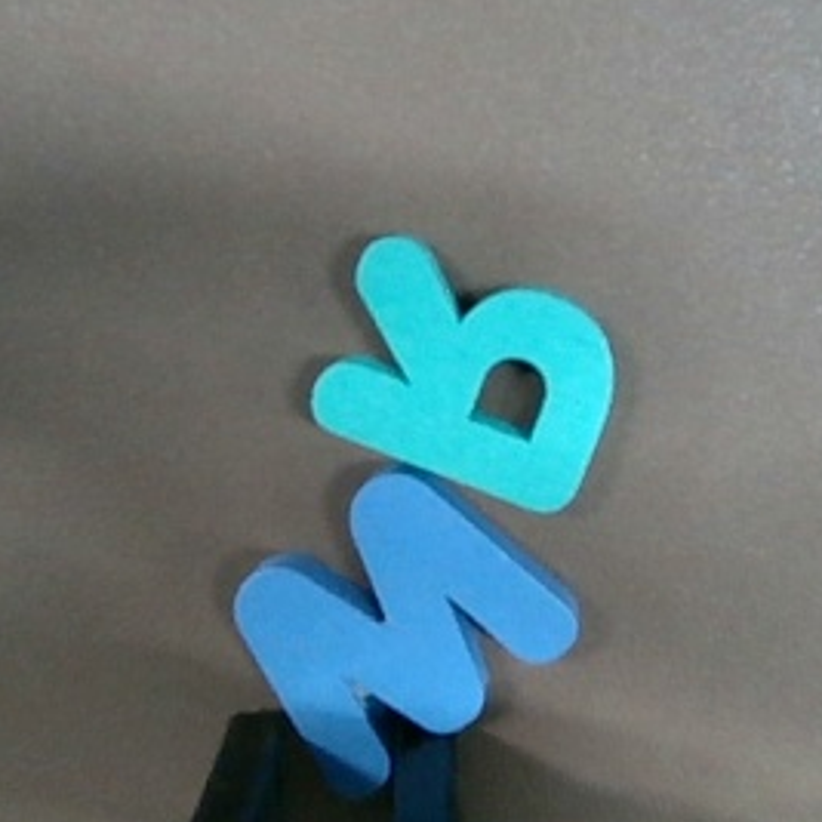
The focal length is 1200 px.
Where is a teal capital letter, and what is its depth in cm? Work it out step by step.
Position in the image: (407, 407)
Edge pixels: (384, 340), (602, 426)
Size in the image = √((602 − 384)² + (426 − 340)²) = 234 px
Actual size ≈ 2.8 cm
Depth = focal length × actual size ÷ size in the image = 1200 × 2.8 ÷ 234 = 14.4 cm
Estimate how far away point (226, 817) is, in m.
0.13
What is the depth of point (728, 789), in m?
0.15
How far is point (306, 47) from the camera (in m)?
0.15
